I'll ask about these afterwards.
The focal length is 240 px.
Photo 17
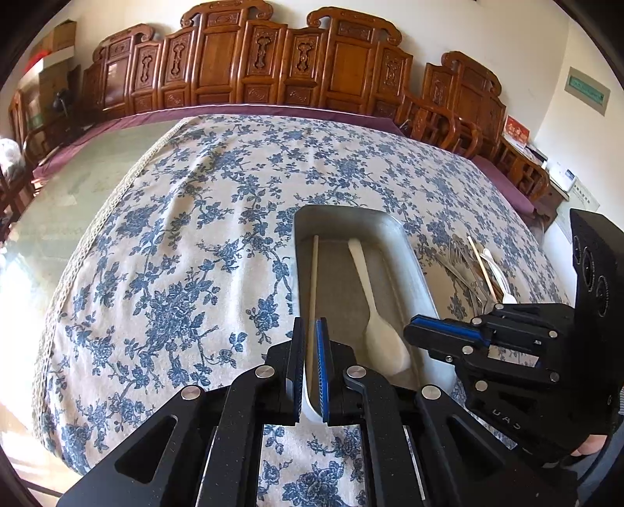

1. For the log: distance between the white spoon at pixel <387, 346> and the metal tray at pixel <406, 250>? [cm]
10.2
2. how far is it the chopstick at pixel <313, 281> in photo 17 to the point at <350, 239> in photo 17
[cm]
7.7
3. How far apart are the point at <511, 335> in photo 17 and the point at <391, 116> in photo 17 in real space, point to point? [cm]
137.8
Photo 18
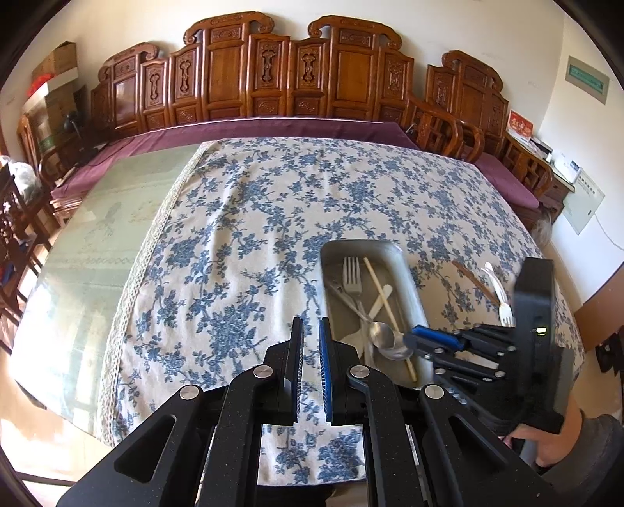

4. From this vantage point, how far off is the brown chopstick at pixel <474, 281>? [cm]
37.0
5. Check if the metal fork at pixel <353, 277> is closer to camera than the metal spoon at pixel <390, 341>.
no
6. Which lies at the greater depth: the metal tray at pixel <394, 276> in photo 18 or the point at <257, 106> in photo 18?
point at <257, 106> in photo 18
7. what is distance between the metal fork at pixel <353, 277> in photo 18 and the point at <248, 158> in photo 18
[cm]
43.2
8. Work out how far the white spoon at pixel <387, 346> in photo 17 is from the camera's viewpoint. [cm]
21.5
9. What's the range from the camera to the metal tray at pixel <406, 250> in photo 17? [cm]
24.2
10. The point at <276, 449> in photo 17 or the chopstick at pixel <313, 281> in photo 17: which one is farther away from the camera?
chopstick at pixel <313, 281> in photo 17
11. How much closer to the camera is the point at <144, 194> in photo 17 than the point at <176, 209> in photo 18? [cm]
12.2
